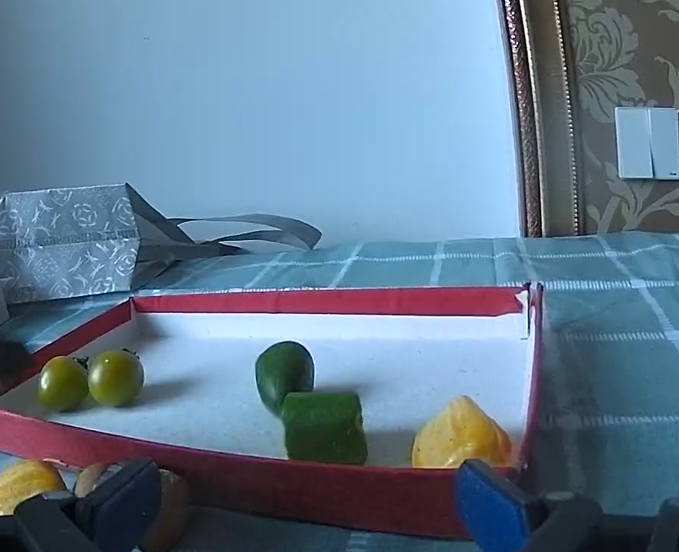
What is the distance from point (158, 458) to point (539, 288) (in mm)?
237

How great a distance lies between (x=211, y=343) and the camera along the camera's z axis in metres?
0.404

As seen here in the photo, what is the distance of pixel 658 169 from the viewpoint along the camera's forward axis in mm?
612

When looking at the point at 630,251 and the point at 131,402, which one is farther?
the point at 630,251

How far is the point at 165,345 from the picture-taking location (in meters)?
0.412

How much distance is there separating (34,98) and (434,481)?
3.182ft

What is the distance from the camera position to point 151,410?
1.028 ft

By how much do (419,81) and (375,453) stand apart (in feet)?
1.968

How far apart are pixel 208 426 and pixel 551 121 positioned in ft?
1.769

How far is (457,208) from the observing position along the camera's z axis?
2.521ft

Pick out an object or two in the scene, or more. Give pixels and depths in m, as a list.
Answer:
- green chunk (325, 427): 0.236 m
- green wedge (284, 368): 0.293 m

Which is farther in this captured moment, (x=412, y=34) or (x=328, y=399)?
(x=412, y=34)

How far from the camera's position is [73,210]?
0.559 metres

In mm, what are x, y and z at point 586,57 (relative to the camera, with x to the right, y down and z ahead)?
(300, -270, 603)

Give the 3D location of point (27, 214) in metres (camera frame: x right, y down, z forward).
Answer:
(-0.351, -0.077, 0.568)

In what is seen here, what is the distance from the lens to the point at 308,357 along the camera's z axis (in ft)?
1.009

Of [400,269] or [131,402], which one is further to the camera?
[400,269]

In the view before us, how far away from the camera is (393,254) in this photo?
0.595m
